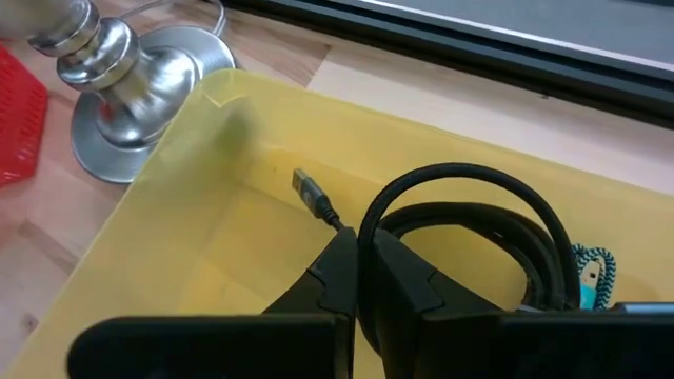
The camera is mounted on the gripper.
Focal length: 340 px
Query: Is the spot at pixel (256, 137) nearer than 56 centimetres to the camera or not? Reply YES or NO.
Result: YES
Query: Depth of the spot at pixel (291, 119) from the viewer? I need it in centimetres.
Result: About 21.7 centimetres
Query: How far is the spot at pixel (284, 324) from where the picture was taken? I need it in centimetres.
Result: About 3.5 centimetres
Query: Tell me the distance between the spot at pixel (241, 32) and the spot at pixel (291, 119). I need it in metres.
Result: About 0.119 metres
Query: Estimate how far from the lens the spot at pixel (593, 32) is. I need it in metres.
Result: About 0.208 metres
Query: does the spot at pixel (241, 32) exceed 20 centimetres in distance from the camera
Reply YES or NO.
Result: YES
